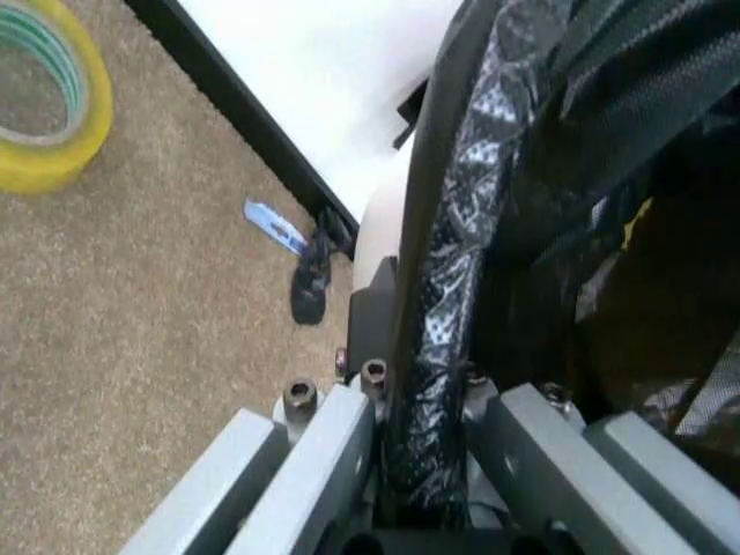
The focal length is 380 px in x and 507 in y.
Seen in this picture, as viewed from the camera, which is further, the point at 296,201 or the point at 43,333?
the point at 296,201

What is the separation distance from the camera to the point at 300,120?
445 mm

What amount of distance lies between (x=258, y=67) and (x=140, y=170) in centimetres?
14.7

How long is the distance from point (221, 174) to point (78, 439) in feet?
0.809

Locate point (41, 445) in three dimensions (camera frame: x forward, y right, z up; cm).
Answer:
(29.3, -26.1, -9.7)

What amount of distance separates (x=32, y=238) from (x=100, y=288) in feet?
0.182

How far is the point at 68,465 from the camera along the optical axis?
305mm

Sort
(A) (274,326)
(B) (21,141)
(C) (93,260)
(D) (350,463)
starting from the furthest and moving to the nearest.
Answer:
(A) (274,326)
(C) (93,260)
(B) (21,141)
(D) (350,463)

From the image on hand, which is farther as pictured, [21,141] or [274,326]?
[274,326]

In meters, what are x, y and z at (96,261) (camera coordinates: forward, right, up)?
(0.337, -0.249, 0.014)

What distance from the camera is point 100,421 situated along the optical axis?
1.066 ft

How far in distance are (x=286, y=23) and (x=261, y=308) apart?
0.244 m

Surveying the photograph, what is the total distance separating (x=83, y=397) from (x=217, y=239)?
0.571ft

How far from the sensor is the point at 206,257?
0.419 m

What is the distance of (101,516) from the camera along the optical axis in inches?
12.49

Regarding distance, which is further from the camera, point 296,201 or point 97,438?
point 296,201

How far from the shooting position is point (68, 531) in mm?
300

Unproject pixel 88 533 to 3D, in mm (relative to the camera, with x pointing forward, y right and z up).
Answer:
(309, -235, -157)

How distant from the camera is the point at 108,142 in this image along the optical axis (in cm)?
35.6

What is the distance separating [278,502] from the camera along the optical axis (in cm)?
6.3

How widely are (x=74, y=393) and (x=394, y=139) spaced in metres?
0.364

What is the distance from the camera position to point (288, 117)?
1.458ft

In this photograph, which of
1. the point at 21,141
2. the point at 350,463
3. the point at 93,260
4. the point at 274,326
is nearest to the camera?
the point at 350,463
